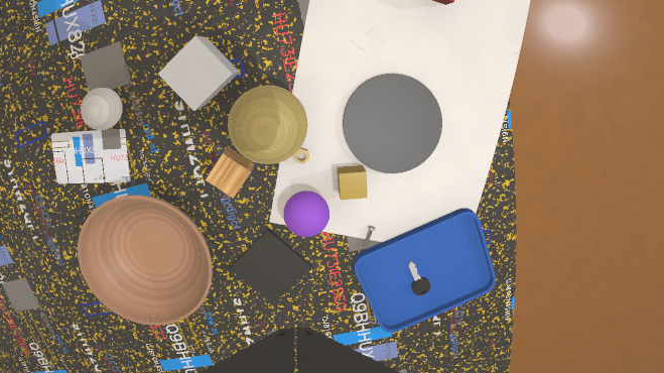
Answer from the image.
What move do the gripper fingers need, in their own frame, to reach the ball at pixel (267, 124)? 0.8 inches left, 1.9 inches up, 8.0 inches forward
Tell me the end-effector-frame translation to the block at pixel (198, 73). 3.0 inches left, 3.5 inches up, 8.9 inches forward
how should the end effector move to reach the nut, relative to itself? 0.4 inches right, 0.3 inches up, 10.3 inches forward
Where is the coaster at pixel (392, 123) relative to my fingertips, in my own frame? 3.6 inches right, 1.6 inches up, 10.3 inches forward
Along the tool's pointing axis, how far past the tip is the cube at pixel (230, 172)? about 9.5 inches
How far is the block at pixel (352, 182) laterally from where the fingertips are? 2.1 inches right
